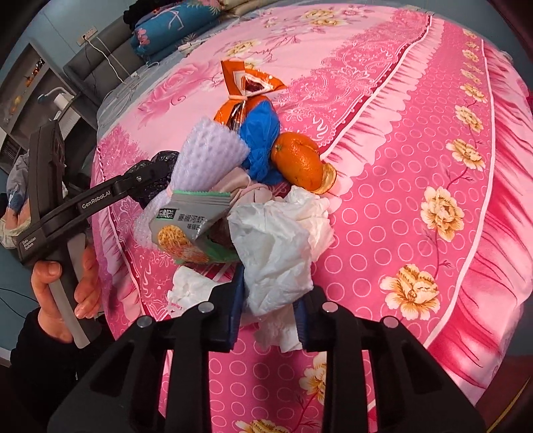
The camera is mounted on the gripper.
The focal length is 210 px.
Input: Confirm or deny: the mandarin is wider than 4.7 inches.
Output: no
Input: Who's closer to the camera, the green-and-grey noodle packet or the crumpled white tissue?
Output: Going with the crumpled white tissue.
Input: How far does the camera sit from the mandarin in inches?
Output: 6.8 inches or so.
